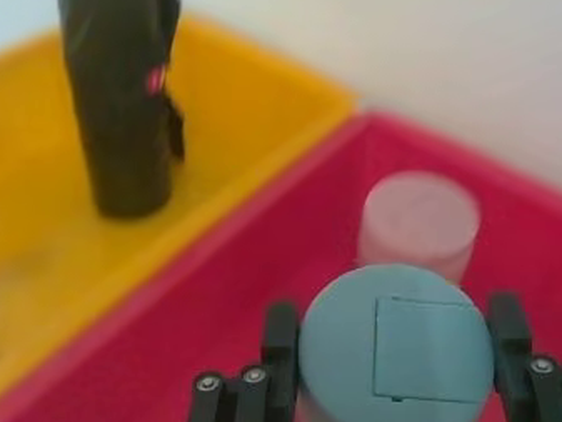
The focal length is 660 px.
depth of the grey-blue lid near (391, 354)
0.153 meters

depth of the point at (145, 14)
0.288 meters

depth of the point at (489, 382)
0.149 meters

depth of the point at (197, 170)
0.404 meters

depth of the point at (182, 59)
0.407 meters

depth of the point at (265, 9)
0.478 meters

